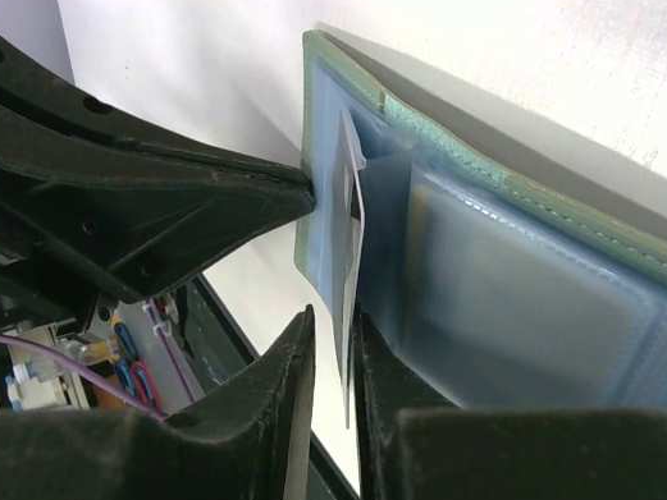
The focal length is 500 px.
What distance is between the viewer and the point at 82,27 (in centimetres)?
48.8

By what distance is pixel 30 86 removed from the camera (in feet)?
0.547

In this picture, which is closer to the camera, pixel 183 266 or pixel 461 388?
pixel 461 388

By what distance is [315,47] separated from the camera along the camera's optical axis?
16.7cm

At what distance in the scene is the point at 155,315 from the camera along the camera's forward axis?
580 millimetres

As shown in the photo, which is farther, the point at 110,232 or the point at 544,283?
the point at 110,232

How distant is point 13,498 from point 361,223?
10.8 centimetres

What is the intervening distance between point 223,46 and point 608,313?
0.209 meters

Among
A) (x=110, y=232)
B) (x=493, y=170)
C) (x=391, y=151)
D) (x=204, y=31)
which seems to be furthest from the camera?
(x=204, y=31)

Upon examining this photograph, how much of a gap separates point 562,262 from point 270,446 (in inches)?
2.65

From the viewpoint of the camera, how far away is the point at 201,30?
254mm

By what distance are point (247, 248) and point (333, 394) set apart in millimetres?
95

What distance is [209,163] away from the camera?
185mm

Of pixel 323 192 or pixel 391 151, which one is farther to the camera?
pixel 323 192

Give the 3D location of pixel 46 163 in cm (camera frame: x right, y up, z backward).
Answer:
(-8.6, 2.6, -15.4)

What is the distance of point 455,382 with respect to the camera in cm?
14.4

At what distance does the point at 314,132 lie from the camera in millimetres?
180

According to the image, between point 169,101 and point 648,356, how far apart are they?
0.311 m

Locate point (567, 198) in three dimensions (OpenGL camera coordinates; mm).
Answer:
(50, 11, -105)

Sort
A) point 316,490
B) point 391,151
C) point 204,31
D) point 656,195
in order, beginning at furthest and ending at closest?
point 316,490 > point 204,31 > point 391,151 > point 656,195

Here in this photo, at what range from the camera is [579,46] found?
0.099 metres

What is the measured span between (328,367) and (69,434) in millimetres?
214

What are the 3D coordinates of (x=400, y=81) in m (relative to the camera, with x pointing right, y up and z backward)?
(0.019, 0.049, -0.145)
